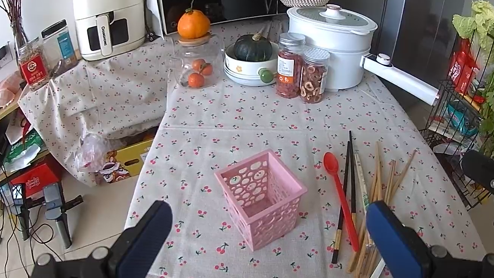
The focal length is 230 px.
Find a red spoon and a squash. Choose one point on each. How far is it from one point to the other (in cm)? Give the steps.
Red spoon: pixel (329, 161), depth ≈ 39.7 cm
Squash: pixel (250, 47), depth ≈ 53.8 cm
Offset across the image ≈ 30.3 cm
Depth offset = 53.8 - 39.7 = 14.1 cm
Straight-line distance = sqrt(offset across the image^2 + depth offset^2) = sqrt(30.3^2 + 14.1^2) = 33.4 cm
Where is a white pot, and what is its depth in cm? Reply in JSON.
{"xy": [342, 31], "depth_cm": 44.6}
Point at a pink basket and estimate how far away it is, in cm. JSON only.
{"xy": [262, 193], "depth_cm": 32.8}
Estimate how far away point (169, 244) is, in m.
0.281
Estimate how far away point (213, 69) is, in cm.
60.3
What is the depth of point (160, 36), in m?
0.625
